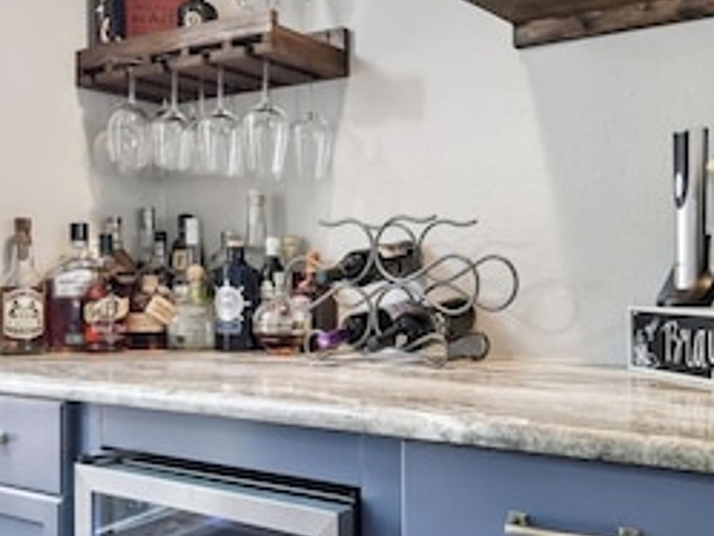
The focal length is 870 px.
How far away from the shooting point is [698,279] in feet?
4.38

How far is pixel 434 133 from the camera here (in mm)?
1863

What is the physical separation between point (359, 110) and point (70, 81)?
716mm

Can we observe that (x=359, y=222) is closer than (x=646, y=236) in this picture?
No

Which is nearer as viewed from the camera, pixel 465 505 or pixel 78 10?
pixel 465 505

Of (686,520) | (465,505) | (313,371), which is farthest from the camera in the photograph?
(313,371)

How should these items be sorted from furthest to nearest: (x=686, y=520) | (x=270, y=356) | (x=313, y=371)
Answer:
(x=270, y=356)
(x=313, y=371)
(x=686, y=520)

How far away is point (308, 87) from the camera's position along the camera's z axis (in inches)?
81.6

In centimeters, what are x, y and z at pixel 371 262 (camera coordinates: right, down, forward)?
(3, -1, 177)

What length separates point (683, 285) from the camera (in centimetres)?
134

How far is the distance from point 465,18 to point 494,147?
283mm

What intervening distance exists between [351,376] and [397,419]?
40cm

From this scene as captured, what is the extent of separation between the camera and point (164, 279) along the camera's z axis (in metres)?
2.11

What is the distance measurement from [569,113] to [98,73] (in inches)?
44.3

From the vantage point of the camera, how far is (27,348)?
6.49 feet

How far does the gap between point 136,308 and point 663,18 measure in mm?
1302

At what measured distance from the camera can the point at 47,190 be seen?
210 centimetres

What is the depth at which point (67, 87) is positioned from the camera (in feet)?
7.06

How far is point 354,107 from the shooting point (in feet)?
6.54

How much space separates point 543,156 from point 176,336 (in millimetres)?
928

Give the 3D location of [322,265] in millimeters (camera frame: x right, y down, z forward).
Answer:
(-73, -5, 2006)

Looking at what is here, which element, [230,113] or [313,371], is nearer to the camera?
[313,371]

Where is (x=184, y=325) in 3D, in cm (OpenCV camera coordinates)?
(-39, 13, 203)
